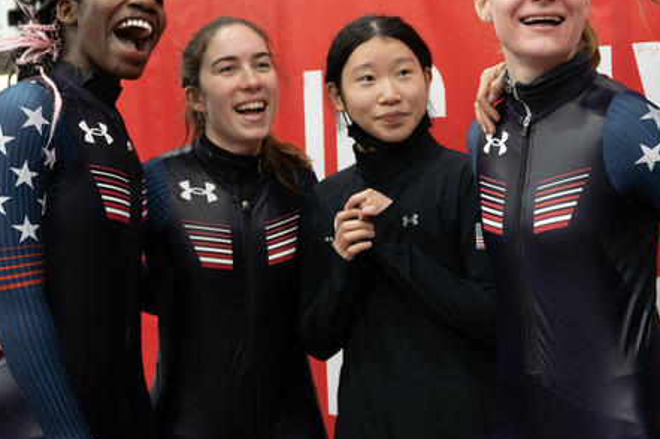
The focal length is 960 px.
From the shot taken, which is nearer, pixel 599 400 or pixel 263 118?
pixel 599 400

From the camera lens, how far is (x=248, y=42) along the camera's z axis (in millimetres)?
2222

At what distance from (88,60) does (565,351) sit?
3.76 feet

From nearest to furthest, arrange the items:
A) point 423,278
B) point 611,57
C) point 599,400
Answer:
point 599,400
point 423,278
point 611,57

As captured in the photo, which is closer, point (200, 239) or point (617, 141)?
point (617, 141)

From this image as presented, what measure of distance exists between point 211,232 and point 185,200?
0.10 meters

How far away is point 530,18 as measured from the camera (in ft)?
5.90

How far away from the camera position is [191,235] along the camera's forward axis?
2.15 metres

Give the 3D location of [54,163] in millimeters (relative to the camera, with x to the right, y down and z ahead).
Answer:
(-526, -113, 1925)

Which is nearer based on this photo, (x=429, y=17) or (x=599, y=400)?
(x=599, y=400)

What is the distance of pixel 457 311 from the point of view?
6.56 ft

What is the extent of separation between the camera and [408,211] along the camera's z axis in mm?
2075

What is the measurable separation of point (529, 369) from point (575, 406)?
0.12 metres

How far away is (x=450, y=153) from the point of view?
2158mm

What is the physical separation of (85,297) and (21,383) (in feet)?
0.63

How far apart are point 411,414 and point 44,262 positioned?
0.79 metres

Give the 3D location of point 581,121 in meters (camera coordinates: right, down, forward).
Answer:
(0.48, -0.19, 1.78)

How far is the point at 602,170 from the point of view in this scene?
1.73m

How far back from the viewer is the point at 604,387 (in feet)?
5.62

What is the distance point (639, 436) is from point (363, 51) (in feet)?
3.17

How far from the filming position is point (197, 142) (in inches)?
89.5

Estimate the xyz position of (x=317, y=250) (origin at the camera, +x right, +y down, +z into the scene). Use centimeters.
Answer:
(-2, 7, 217)

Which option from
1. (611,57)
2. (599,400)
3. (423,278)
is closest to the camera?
(599,400)
